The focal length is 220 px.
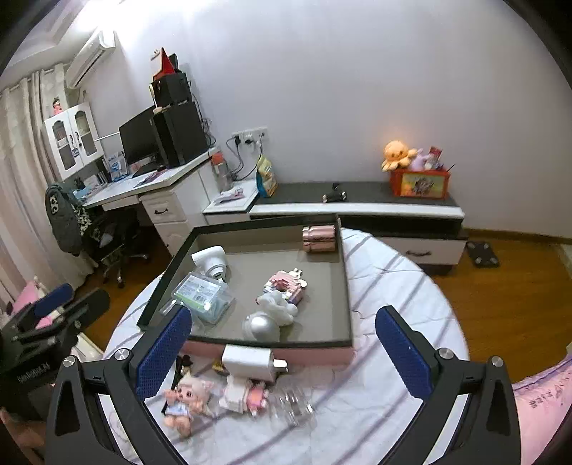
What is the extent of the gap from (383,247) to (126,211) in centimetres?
199.6

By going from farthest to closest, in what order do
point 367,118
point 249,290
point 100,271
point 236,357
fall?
point 100,271 > point 367,118 > point 249,290 > point 236,357

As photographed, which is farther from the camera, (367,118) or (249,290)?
(367,118)

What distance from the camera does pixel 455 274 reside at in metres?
1.035

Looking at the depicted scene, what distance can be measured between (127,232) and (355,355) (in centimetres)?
191.8

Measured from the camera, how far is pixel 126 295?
1.429m

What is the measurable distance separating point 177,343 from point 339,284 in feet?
0.862

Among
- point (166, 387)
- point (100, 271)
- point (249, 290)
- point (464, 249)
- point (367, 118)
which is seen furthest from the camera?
point (100, 271)

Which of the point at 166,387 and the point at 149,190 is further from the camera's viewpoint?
the point at 149,190

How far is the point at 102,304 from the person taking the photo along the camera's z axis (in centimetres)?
11.8

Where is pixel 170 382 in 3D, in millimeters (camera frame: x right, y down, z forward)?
(-150, 185, 228)

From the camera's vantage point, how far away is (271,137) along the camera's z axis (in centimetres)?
125.7

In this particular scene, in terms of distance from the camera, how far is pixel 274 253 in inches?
15.65

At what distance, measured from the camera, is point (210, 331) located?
0.288 metres

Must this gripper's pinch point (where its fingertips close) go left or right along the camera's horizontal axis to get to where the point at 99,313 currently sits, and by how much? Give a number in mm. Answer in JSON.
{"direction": "left", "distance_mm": 133}

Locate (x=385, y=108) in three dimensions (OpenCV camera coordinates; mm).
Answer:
(582, -763, 961)

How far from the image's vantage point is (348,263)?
1.129 ft

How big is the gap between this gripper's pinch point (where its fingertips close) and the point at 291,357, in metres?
0.123

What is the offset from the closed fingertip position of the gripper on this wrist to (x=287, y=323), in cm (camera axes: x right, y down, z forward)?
(0.7, 5.8, 12.4)

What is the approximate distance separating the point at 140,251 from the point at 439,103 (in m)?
2.651

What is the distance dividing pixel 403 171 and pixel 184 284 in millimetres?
1105

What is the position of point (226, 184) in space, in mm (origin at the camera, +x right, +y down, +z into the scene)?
(-367, -407, 1399)

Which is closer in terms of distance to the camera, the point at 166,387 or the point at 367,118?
the point at 166,387

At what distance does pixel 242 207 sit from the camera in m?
1.202

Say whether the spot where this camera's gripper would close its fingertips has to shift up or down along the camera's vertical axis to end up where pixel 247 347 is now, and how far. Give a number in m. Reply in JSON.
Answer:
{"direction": "down", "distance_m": 0.069}

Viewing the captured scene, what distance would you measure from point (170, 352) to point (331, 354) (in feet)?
0.571

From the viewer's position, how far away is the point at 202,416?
190 mm
